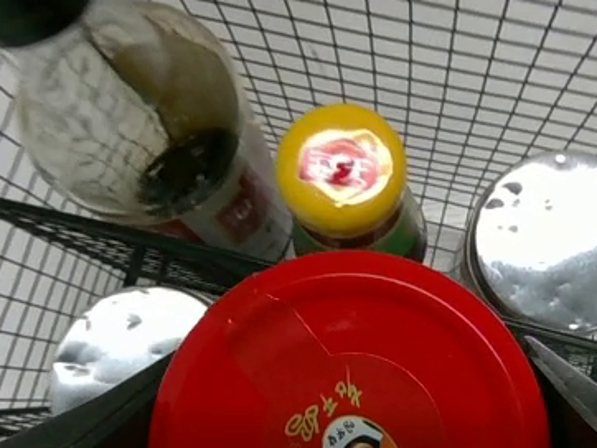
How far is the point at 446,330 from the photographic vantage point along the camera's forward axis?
0.106 m

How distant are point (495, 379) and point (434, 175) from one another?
0.296 metres

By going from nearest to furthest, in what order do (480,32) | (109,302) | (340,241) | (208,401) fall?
(208,401)
(340,241)
(109,302)
(480,32)

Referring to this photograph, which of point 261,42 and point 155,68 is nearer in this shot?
point 155,68

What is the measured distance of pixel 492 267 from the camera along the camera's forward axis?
186 millimetres

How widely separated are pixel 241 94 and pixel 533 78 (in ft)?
0.844

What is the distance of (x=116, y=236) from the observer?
206mm

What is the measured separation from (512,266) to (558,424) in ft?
0.286

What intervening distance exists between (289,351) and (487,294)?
0.103 metres

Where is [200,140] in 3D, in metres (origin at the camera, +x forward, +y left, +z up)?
(0.188, 0.027, 0.023)

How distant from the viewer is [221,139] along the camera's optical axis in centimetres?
19.3

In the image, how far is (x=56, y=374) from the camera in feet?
0.653

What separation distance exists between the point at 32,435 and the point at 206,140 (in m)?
0.109

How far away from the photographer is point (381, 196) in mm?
158

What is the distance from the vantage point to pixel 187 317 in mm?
199

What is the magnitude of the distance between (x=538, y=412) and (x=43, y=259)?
35.7 centimetres

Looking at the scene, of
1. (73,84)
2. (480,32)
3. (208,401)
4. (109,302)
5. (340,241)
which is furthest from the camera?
(480,32)

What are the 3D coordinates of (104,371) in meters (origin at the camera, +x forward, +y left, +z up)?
(0.197, 0.056, -0.043)

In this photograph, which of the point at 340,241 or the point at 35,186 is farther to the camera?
the point at 35,186

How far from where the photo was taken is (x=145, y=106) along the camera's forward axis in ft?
0.570

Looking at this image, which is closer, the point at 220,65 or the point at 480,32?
the point at 220,65

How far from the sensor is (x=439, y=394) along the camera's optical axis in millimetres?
102

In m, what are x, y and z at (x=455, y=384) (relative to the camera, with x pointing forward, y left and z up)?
(0.103, -0.026, -0.026)
